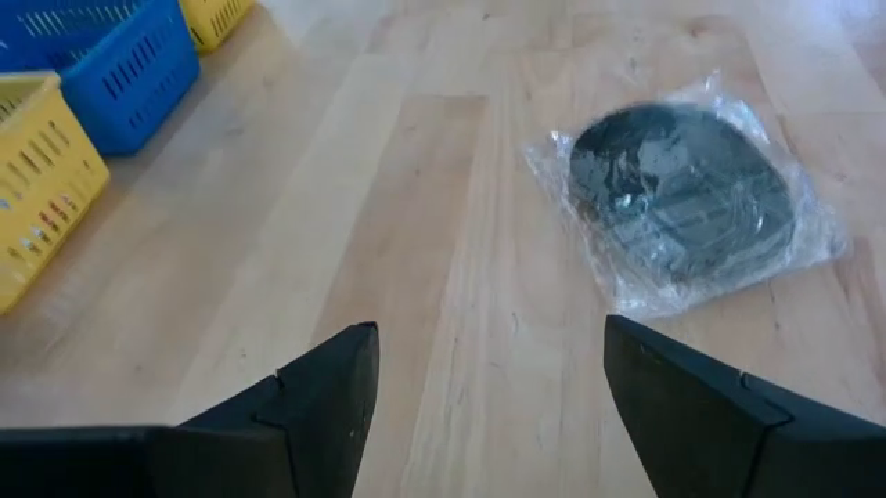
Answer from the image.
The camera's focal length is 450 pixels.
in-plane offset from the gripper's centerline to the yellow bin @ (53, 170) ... Left 204 millimetres, then up 20 millimetres
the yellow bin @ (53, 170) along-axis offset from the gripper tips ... 122 millimetres
